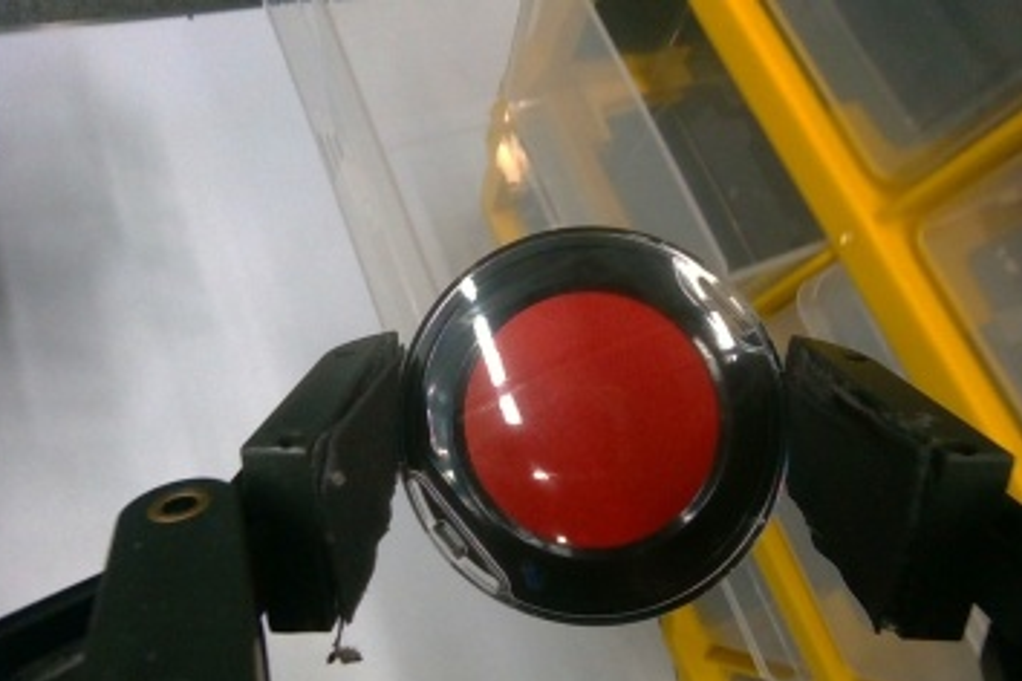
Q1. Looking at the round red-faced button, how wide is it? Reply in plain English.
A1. Side to side, the width of the round red-faced button is about 1.3 inches.

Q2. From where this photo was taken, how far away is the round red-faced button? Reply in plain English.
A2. In camera coordinates, the round red-faced button has a depth of 3.3 inches.

